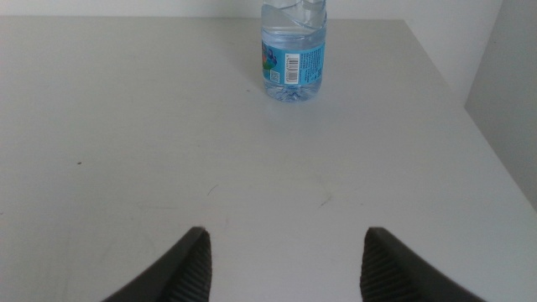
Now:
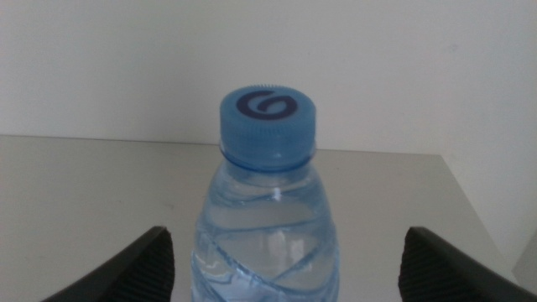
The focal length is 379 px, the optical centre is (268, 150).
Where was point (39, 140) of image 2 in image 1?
[139, 19]
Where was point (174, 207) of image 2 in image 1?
[234, 44]
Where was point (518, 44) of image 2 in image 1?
out of view
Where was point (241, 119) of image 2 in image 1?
out of view
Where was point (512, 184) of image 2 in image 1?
[455, 43]
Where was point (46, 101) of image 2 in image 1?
out of view
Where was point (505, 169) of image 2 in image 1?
[449, 30]
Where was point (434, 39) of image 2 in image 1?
out of view
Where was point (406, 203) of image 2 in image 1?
[376, 40]
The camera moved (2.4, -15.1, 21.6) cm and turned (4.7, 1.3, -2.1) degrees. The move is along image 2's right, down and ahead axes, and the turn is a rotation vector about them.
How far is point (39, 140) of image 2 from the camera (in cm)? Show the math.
In image 1: (139, 19)
Lens distortion: small
With the camera's turn undone = (139, 19) rotated by (-4.7, -1.3, 2.1) degrees = (137, 47)
Parallax in x = 137 - 39 = 98 px
Pixels from centre = 137 - 268 = -131 px
Depth = (focal length × move right - pixels from centre × move ahead) / parallax = (379 × 2.4 - (-131) × 21.6) / 98 = (909.6 - (-2829.6)) / 98 = 3739.2 / 98 = 38.2 cm
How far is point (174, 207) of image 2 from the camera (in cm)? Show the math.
In image 1: (234, 44)
Lens distortion: small
With the camera's turn undone = (234, 44) rotated by (-4.7, -1.3, 2.1) degrees = (229, 75)
Parallax in y = 75 - 207 = -132 px
Pixels from centre = 75 - 150 = -75 px
Depth = (focal length × move down - pixels from centre × move ahead) / parallax = (379 × (-15.1) - (-75) × 21.6) / (-132) = (-5722.9 - (-1620)) / (-132) = -4102.9 / (-132) = 31.1 cm
